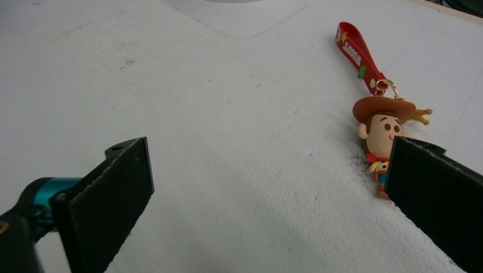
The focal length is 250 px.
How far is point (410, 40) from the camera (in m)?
0.278
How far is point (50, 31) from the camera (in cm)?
26.9
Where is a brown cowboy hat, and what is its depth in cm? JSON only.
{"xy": [371, 105], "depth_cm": 17.6}
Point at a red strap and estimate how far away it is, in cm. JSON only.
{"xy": [351, 43], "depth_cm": 23.9}
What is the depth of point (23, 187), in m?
0.155
